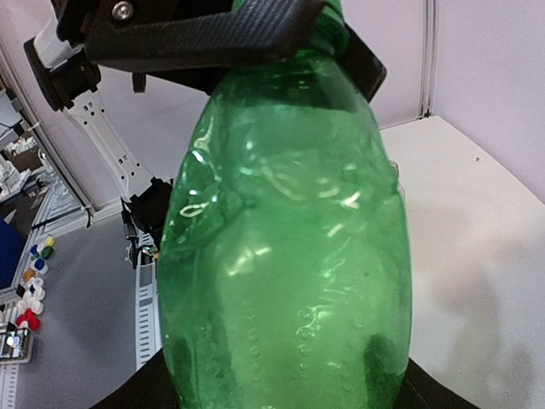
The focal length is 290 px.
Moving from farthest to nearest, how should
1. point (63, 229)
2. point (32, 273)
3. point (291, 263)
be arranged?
point (63, 229), point (32, 273), point (291, 263)

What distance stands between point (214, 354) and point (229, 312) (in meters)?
0.011

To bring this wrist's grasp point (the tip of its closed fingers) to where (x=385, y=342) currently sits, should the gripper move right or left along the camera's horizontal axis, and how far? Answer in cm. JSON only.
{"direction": "right", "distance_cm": 2.3}

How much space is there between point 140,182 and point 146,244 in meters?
0.178

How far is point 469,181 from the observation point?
0.539m

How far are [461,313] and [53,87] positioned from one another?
2.289 feet

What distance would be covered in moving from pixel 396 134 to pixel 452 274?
0.424 meters

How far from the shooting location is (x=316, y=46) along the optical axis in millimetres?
62

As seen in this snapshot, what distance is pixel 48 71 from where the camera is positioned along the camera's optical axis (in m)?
0.303

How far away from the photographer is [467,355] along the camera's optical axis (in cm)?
30.8

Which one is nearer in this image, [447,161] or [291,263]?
[291,263]

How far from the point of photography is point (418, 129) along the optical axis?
705mm

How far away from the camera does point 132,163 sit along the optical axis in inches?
17.06

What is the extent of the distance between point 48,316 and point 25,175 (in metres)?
0.821

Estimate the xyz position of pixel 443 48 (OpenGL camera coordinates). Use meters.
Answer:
(0.461, 0.420, -0.620)

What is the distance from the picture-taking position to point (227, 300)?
0.052m

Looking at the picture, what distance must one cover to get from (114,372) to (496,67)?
98.4 centimetres

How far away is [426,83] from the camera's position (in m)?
0.729

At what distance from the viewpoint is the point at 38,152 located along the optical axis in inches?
34.80

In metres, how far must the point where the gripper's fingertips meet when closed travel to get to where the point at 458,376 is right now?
0.370

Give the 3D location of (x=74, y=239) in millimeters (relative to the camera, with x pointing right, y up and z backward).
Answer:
(-530, -94, -645)

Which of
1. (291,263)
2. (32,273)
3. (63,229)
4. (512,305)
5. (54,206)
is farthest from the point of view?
(54,206)

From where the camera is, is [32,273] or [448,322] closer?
[448,322]

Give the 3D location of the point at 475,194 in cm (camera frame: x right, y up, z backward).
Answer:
(42.4, 1.9, -50.9)

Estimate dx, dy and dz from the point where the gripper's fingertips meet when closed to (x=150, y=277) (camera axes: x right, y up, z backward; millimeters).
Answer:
(-241, -91, -426)

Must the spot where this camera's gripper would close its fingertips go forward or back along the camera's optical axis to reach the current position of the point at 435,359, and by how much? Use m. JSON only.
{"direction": "forward", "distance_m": 0.227}

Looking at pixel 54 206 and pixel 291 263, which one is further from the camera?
pixel 54 206
